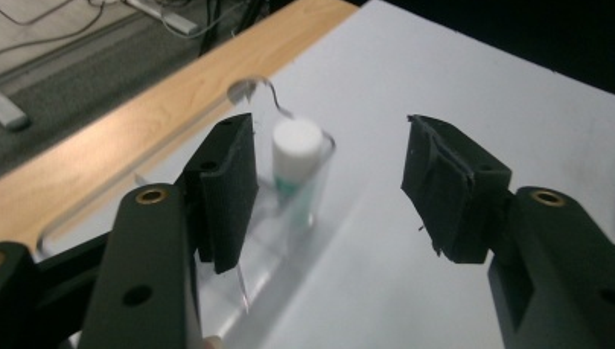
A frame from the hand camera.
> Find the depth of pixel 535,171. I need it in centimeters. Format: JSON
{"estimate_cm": 30}
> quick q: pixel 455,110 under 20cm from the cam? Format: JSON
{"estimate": false}
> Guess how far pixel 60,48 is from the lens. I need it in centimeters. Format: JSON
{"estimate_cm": 131}
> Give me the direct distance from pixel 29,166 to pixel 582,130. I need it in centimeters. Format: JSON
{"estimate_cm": 52}
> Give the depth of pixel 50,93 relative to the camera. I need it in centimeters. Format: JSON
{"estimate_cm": 117}
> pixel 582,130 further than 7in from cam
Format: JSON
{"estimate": true}
